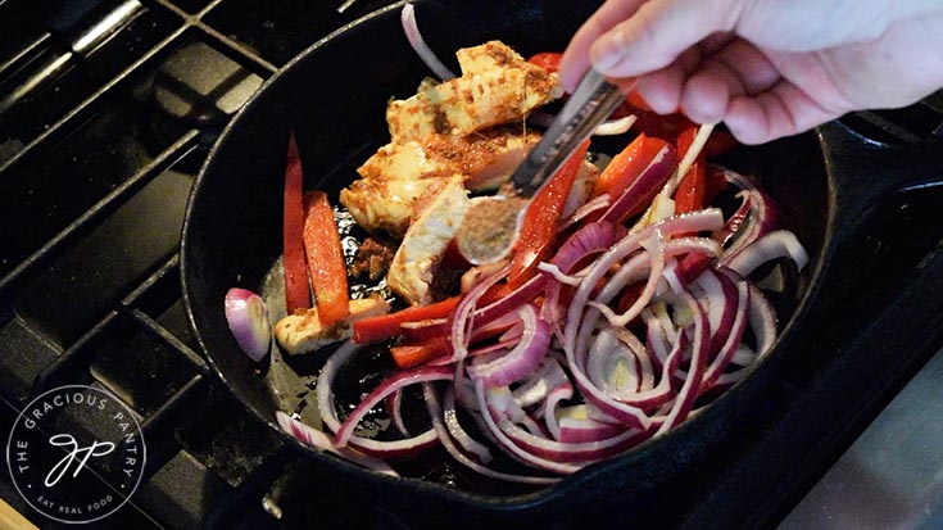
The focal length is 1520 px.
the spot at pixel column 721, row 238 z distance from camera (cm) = 64.7
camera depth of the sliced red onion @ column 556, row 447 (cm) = 59.6
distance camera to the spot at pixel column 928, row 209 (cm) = 65.1
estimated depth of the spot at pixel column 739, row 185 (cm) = 66.3
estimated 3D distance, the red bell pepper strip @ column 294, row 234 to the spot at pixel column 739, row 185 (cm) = 19.7
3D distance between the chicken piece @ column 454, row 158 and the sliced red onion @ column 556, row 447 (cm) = 15.2
